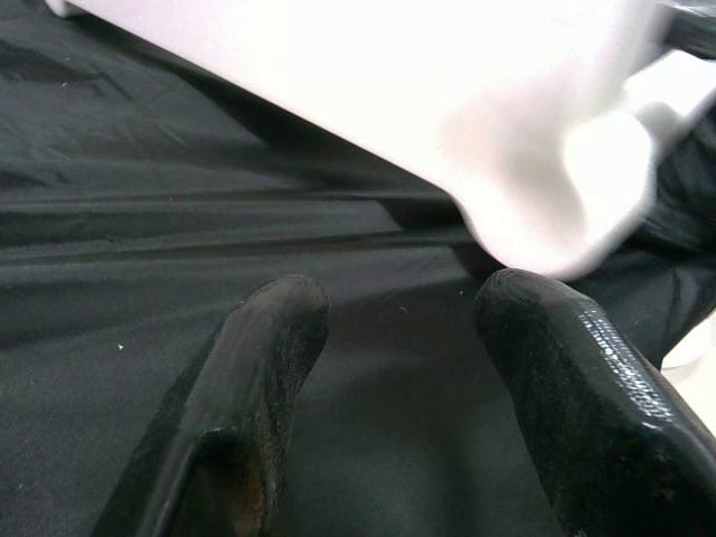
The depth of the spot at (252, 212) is 21.5 centimeters.
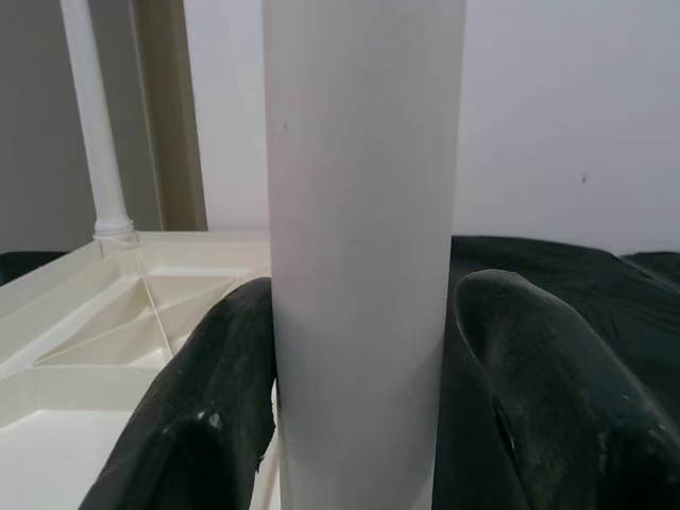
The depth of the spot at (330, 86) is 6.7 centimeters.
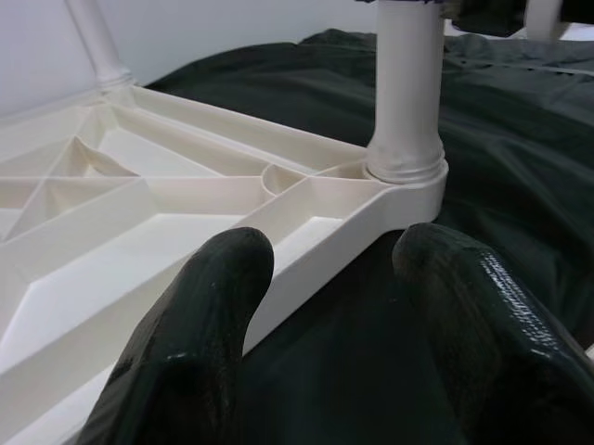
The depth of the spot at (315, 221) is 24.3 centimeters.
